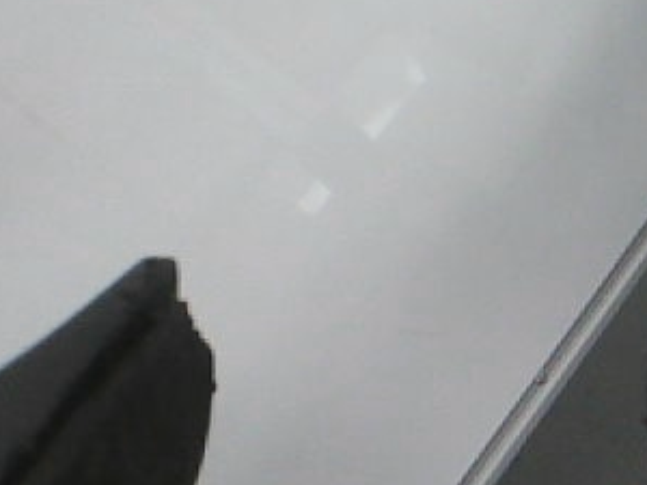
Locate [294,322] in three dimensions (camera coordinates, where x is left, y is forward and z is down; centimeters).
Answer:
(1.0, 38.2, 2.7)

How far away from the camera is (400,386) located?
1.376 feet

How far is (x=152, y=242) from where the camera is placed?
1.125 feet

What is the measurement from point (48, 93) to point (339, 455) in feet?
0.593

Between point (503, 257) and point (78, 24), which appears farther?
point (503, 257)

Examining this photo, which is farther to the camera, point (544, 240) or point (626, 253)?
point (626, 253)

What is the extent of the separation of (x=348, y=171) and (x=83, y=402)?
28.7cm

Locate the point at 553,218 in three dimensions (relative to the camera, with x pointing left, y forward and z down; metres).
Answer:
(-0.095, 0.436, -0.009)

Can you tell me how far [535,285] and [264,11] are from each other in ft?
0.583

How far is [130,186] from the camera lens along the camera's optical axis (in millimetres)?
333

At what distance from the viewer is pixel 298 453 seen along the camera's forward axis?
40.3 cm

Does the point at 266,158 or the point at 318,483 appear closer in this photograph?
the point at 266,158

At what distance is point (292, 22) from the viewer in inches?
13.49

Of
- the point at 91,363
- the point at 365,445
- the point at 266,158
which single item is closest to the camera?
the point at 91,363

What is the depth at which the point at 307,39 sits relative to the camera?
1.140ft

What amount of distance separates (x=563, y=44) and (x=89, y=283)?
0.200 meters

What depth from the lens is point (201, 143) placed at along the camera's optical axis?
340 millimetres

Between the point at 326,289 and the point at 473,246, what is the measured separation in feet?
0.221

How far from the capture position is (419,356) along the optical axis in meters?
0.420

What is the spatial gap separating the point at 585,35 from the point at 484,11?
55 mm

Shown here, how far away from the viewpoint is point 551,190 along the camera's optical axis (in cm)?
43.0

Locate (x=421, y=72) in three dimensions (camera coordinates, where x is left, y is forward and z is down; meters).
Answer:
(-0.035, 0.375, -0.061)

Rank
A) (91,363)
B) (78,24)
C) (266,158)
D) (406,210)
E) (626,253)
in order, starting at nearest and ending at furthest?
(91,363) → (78,24) → (266,158) → (406,210) → (626,253)
